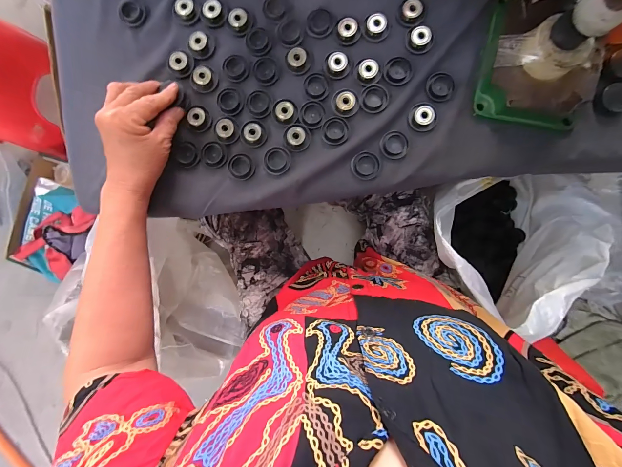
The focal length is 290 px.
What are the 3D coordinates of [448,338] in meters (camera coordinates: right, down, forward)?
(0.124, 0.094, 0.262)

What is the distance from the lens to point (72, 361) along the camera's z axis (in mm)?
293

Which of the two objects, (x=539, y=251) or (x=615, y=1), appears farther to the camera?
(x=539, y=251)

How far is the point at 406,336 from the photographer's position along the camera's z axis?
268mm

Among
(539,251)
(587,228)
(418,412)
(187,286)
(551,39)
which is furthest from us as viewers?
(187,286)

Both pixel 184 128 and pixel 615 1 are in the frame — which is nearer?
pixel 615 1

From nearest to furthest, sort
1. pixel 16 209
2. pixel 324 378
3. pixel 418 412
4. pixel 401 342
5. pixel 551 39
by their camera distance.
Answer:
pixel 418 412 → pixel 324 378 → pixel 401 342 → pixel 551 39 → pixel 16 209

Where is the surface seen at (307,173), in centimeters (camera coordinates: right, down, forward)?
(-0.4, -7.4, 35.9)

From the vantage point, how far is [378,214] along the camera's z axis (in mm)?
448

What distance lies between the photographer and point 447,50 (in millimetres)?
345

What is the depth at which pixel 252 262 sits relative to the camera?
18.19 inches

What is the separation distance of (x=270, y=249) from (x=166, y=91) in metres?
0.252

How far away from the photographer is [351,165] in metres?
0.356

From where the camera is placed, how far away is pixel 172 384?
318 mm

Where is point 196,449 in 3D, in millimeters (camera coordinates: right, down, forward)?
(-87, 164, 221)

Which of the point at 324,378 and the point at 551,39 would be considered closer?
the point at 324,378

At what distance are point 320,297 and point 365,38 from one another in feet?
1.082

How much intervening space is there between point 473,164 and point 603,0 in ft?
0.534

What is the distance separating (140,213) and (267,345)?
8.21 inches

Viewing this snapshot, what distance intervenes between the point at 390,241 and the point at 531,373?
24.5cm

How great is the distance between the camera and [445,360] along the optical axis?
0.796ft

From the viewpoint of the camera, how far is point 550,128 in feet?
1.113

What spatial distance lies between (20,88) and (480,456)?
3.502 ft
